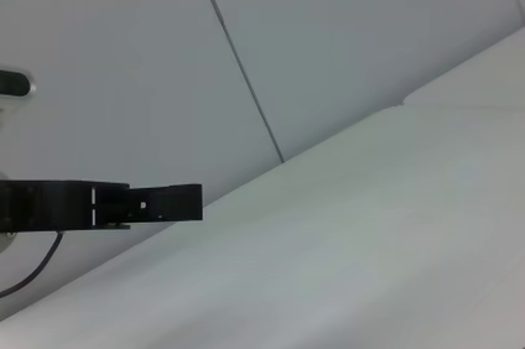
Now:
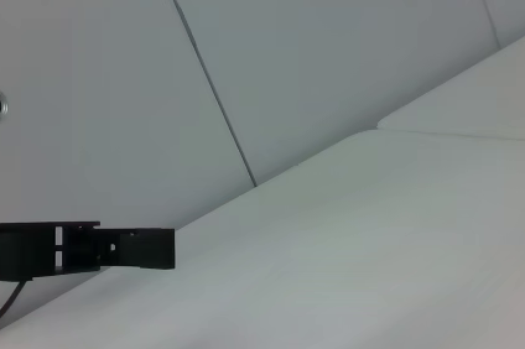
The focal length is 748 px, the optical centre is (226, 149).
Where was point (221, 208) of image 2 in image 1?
[247, 184]
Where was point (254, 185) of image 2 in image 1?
[281, 161]
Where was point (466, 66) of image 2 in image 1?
[491, 42]
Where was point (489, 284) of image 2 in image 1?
[512, 244]
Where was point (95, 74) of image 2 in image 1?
[124, 53]
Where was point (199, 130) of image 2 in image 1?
[226, 108]
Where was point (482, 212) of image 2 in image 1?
[505, 179]
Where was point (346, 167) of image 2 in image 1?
[371, 142]
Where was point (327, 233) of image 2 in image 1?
[352, 203]
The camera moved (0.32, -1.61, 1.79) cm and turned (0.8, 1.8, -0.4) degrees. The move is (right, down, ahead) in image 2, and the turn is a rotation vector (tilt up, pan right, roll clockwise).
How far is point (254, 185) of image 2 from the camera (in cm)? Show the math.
In image 1: (281, 161)
Lens distortion: small
Without the rotation = (281, 161) rotated by (-0.8, -1.8, 0.4) degrees = (257, 172)
Shift in y = 172 - 185 = -13 px
Pixels from centre = 172 - 149 = 23 px
Depth = (focal length × move down - pixels from centre × move ahead) / shift = (748 × (-1.61) - 23 × 1.79) / (-13) = (-1204.28 - 41.17) / (-13) = -1245.45 / (-13) = 95.8 cm
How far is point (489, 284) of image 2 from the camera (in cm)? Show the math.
In image 1: (512, 244)
Lens distortion: small
Without the rotation = (512, 244) rotated by (-0.8, -1.8, 0.4) degrees = (485, 255)
Shift in y = 255 - 284 = -29 px
Pixels from centre = 255 - 149 = 106 px
Depth = (focal length × move down - pixels from centre × move ahead) / shift = (748 × (-1.61) - 106 × 1.79) / (-29) = (-1204.28 - 189.74) / (-29) = -1394.02 / (-29) = 48.1 cm
